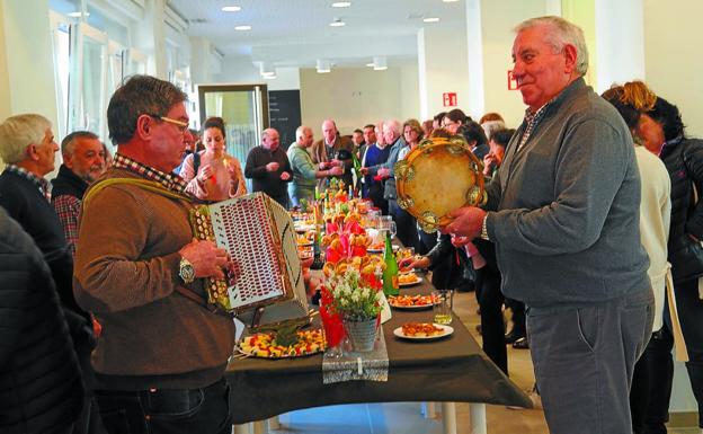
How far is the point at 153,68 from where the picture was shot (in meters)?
9.82

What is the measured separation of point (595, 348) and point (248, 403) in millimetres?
1116

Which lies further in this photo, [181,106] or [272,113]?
[272,113]

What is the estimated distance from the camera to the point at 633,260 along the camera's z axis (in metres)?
2.28

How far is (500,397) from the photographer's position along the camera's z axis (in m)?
2.61

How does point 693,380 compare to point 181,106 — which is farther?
point 693,380

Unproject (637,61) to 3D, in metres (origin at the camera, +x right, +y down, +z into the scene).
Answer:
(1.42, -0.77, 3.91)

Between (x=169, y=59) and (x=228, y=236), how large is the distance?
1133cm

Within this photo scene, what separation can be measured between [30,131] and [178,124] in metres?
2.26

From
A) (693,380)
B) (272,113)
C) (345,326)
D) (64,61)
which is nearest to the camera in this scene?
(345,326)

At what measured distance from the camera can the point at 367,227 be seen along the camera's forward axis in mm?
5129

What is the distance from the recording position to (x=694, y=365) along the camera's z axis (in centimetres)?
353

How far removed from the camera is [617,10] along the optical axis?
416 centimetres

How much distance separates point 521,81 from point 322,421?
8.15 feet

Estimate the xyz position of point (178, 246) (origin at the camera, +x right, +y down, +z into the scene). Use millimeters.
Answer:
(-430, 73, 1957)

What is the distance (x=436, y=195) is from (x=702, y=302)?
1.75 metres

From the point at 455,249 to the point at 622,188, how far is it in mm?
2311

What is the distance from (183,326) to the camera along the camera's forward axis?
1952mm

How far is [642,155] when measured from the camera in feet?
10.4

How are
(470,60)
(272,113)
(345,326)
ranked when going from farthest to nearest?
(272,113), (470,60), (345,326)

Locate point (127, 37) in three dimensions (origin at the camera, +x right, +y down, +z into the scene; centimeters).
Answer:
(-279, -224, 984)

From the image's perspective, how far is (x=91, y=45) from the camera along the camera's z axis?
7.52 metres
